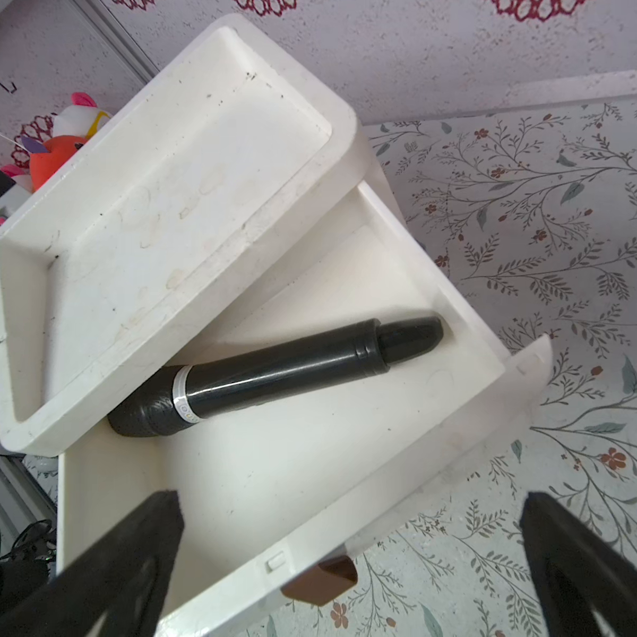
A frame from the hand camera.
Is the bottom drawer at x=297, y=479 sitting left or right of the fingertips? Reply in plain English. Left for the bottom drawer at x=297, y=479.
Depth reading at the bottom drawer at x=297, y=479? Roughly is fine. Reply in plain English. Depth: 8 in.
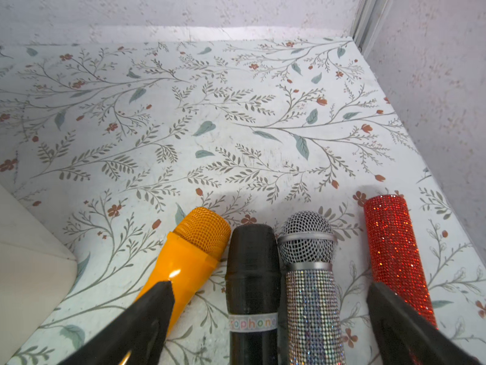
Is the red rhinestone microphone at x=397, y=266 sitting left or right of the fingertips? Reply in plain English. Right for the red rhinestone microphone at x=397, y=266.
Depth reading at the silver rhinestone microphone at x=307, y=240? Roughly is fine. Reply in plain English. Depth: 6 in.
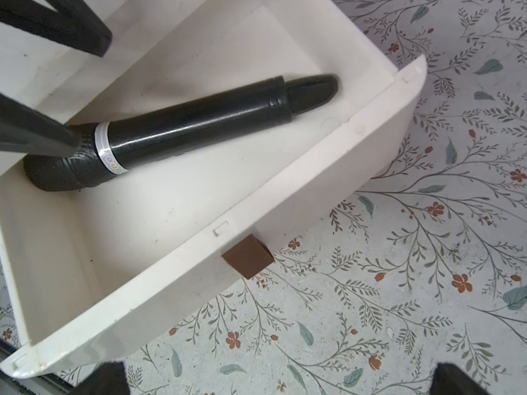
Is the drawer at x=113, y=262 sitting left or right of the fingertips? Reply in plain English. Left for the drawer at x=113, y=262.
Depth reading at the black microphone at x=154, y=135? Roughly is fine. Reply in plain English. Depth: 9 in.
